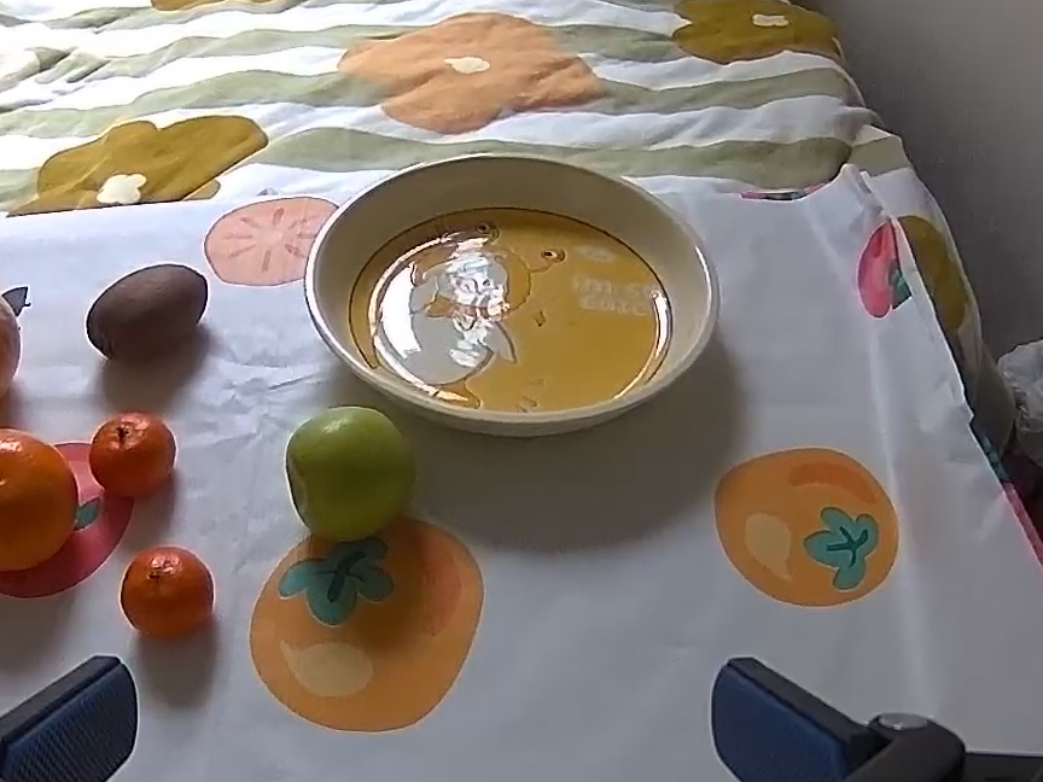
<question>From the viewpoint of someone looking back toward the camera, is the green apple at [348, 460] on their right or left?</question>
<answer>Right</answer>
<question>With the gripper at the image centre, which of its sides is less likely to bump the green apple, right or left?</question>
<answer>Right</answer>
